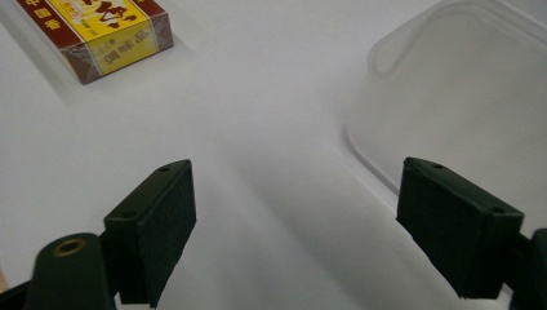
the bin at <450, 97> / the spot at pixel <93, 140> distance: 6.2 inches.
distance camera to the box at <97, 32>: 5.8 inches.
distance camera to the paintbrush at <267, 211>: Paintbrush not found.
